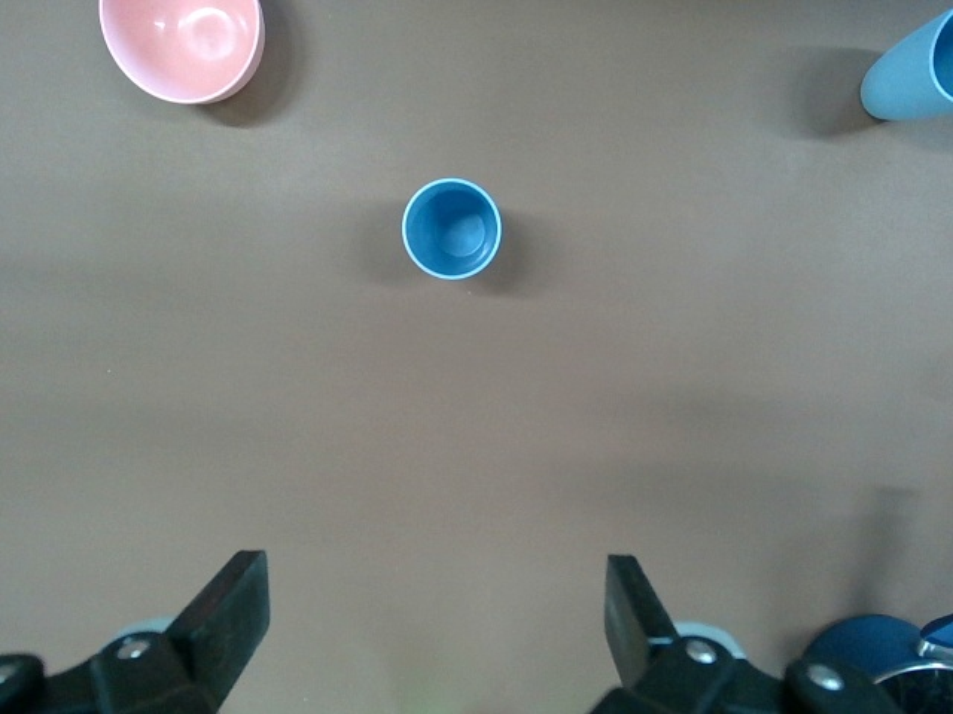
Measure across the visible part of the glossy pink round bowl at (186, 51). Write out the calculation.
Physical size ≈ 12.8 cm
Opposite edges: (110, 52), (262, 52)
Size in the image = 262 - 110 = 152 px
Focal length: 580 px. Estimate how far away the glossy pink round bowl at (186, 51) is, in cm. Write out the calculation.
Depth = focal length × physical size / size in the image = 580 × 12.8 / 152 = 48.8 cm
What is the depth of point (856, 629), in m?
0.609
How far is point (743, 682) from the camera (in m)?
0.100
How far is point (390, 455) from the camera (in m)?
0.606
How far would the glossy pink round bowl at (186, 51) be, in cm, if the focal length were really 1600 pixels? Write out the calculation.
Depth = focal length × physical size / size in the image = 1600 × 12.8 / 152 = 134.7 cm
